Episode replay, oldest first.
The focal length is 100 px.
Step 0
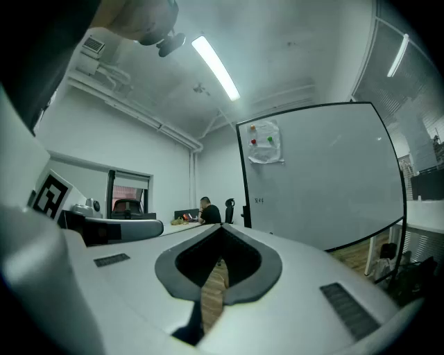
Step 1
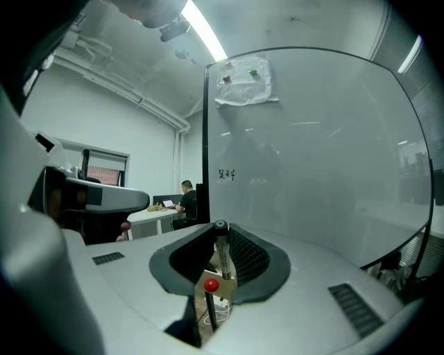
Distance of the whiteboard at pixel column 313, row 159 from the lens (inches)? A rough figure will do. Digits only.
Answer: 8
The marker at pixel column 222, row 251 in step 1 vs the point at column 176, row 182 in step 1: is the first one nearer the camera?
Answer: Yes.
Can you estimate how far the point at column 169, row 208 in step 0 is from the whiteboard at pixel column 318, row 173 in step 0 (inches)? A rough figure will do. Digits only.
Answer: 101
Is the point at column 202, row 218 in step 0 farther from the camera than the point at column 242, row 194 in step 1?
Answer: Yes.
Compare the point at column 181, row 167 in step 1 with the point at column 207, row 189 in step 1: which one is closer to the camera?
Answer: point at column 207, row 189 in step 1
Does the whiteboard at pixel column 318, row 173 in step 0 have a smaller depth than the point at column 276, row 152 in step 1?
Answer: No.
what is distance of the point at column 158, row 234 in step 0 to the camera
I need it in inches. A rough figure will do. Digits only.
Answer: 5
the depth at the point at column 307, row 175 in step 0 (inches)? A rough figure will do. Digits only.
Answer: 18
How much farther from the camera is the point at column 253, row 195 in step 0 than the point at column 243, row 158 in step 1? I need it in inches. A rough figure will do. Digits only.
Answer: 12
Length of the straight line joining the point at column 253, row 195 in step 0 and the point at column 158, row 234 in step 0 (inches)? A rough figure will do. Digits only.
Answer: 21
